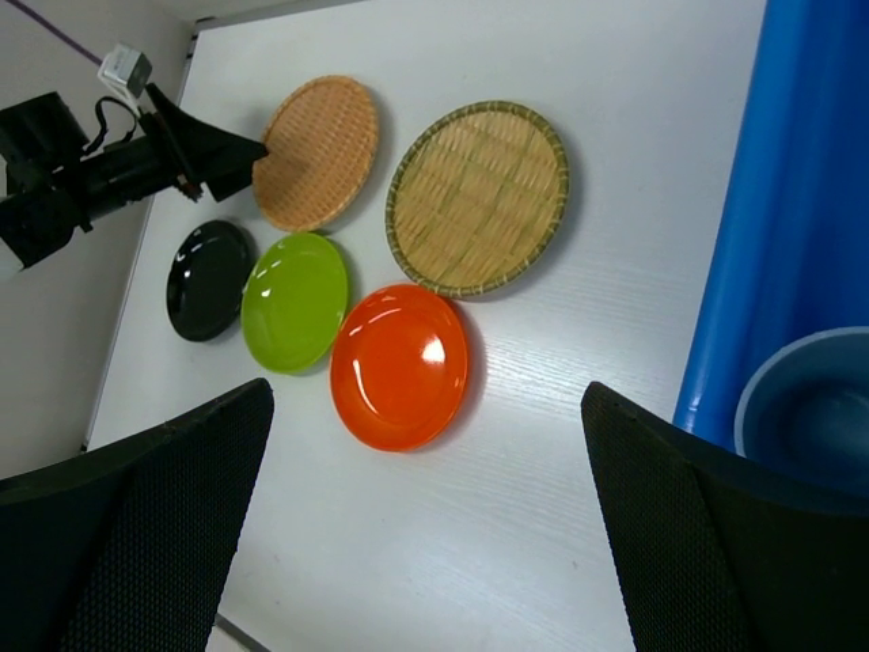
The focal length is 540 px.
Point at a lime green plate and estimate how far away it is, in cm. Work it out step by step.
Pixel: (293, 304)
Edges: (269, 370), (319, 236)
Size in the image = √((319 - 269)² + (370 - 236)²) = 143 px
Real size ≈ 15.1 cm
Depth = focal length · real size / size in the image = 540 · 15.1 / 143 = 57.0 cm
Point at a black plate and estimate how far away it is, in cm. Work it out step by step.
Pixel: (212, 264)
Edges: (189, 340), (226, 222)
Size in the image = √((226 - 189)² + (340 - 222)²) = 124 px
Real size ≈ 14.8 cm
Depth = focal length · real size / size in the image = 540 · 14.8 / 124 = 64.5 cm
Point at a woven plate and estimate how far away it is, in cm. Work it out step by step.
Pixel: (321, 135)
Edges: (292, 230), (341, 76)
Size in the image = √((341 - 292)² + (230 - 76)²) = 162 px
Real size ≈ 17.4 cm
Depth = focal length · real size / size in the image = 540 · 17.4 / 162 = 58.0 cm
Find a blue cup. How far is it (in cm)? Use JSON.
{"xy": [804, 404], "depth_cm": 31.1}
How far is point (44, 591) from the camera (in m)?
0.066
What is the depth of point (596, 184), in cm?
42.9
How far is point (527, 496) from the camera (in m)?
0.416
